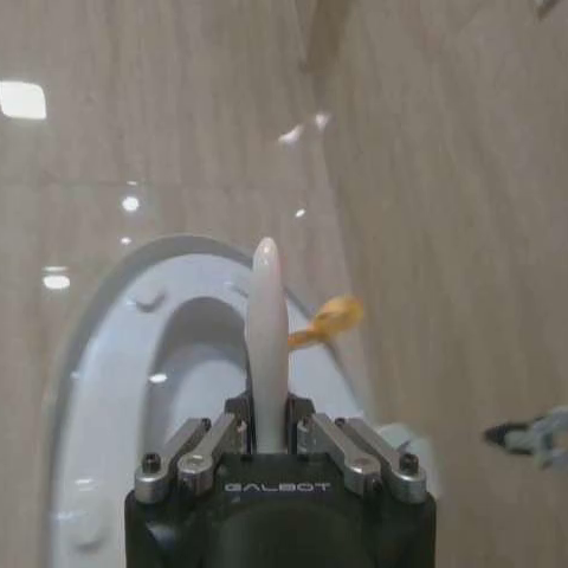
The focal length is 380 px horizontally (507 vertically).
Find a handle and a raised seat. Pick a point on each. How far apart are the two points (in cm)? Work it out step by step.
Handle: at (266, 343), depth ≈ 17.9 cm
Raised seat: at (108, 392), depth ≈ 41.5 cm
Offset in the image plane ≈ 17.4 cm
Depth offset = 41.5 - 17.9 = 23.6 cm
Straight-line distance = √(offset in the image plane² + depth offset²) = √(17.4² + 23.6²) = 29.3 cm
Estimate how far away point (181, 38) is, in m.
1.094
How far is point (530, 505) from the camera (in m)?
0.577
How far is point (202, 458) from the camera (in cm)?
12.8
